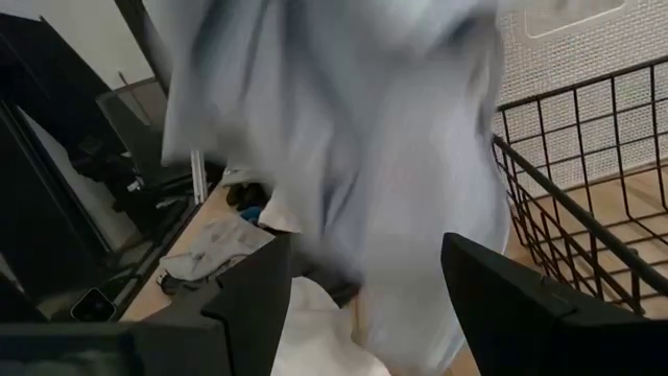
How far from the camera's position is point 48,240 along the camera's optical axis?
233.9 centimetres

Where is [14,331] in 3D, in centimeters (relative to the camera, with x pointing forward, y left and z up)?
(3.5, 3.4, -1.5)

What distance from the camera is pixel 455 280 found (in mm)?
95

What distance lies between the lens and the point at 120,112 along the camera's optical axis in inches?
94.36

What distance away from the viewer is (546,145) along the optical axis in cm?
31.7

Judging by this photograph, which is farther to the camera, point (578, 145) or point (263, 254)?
point (578, 145)

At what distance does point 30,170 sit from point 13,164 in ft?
0.32

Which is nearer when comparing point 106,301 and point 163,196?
point 106,301

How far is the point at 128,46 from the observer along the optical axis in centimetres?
304.3

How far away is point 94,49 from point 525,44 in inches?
141.78

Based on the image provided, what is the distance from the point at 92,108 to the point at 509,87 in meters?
2.84

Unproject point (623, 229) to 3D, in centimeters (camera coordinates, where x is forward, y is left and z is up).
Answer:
(29.0, -24.3, -3.4)

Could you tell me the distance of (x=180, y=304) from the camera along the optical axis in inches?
2.50

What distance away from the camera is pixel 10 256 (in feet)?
7.60

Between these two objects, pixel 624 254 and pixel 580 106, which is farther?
pixel 580 106

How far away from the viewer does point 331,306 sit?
30.7 cm

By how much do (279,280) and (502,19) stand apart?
0.916 feet

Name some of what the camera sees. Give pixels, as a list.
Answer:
- hanging cloth [344, 157]
